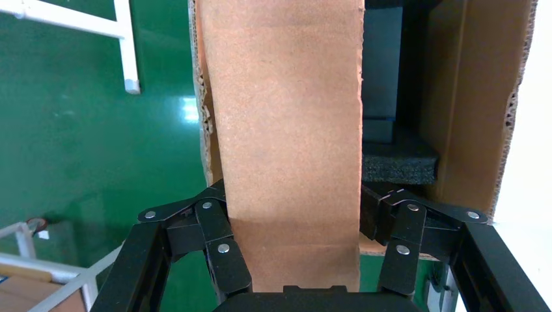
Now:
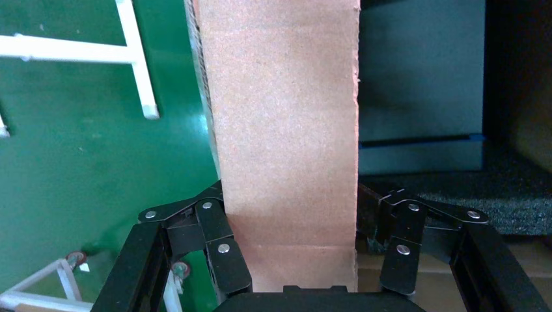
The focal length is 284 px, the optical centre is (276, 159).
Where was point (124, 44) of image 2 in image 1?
[114, 19]
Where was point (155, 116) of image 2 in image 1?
[136, 91]
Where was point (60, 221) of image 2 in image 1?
[23, 188]
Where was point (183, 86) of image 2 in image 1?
[167, 66]
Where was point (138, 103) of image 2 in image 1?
[120, 76]
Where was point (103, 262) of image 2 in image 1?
[64, 231]
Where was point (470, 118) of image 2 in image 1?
[388, 105]
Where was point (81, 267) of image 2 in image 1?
[41, 234]
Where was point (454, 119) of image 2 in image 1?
[376, 105]
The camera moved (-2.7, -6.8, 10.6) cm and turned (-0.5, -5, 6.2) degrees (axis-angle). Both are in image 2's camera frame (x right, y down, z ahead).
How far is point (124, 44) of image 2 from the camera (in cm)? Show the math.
Same point in image 1: (114, 19)
Lens distortion: small
Corrected for the turn = (114, 19) rotated by (0.5, 5, -6.2) degrees = (131, 39)
Parallax in x = 131 - 124 = 7 px, too small to triangulate
Estimated depth: about 116.8 cm
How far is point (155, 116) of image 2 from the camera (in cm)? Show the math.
Same point in image 1: (136, 91)
Lens distortion: small
Corrected for the turn = (136, 91) rotated by (0.5, 5, -6.2) degrees = (159, 105)
Parallax in y = 105 - 116 = -11 px
Pixels from centre = 105 - 159 = -54 px
Depth = (focal length * move down - pixels from centre * move ahead) / parallax = (284 * (-6.8) - (-54) * 10.6) / (-11) = (-1931.2 - (-572.4)) / (-11) = -1358.8 / (-11) = 123.5 cm
